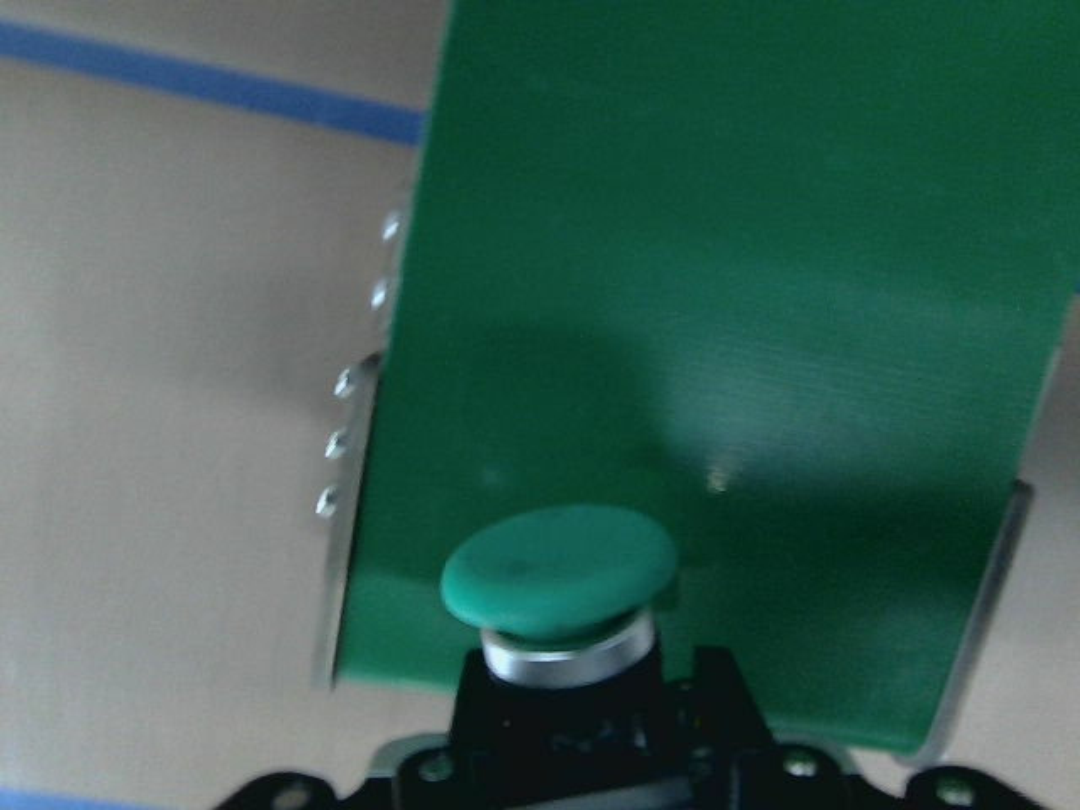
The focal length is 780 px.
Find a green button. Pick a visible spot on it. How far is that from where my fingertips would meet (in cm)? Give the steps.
Where the fingertips would meet: pixel (604, 688), depth ≈ 16.0 cm
Green button: pixel (545, 574), depth ≈ 14.1 cm
Forward = object depth - fingertip depth = 14.1 - 16.0 = -1.9 cm
Right of the fingertips ≈ -1.2 cm
Down from the fingertips ≈ -2.8 cm
Distance = √(forward² + right² + down²) = √((-1.9)² + (-1.2)² + (-2.8)²) = 3.6 cm
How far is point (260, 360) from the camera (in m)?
0.24
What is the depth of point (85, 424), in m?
0.24
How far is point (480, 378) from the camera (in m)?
0.17
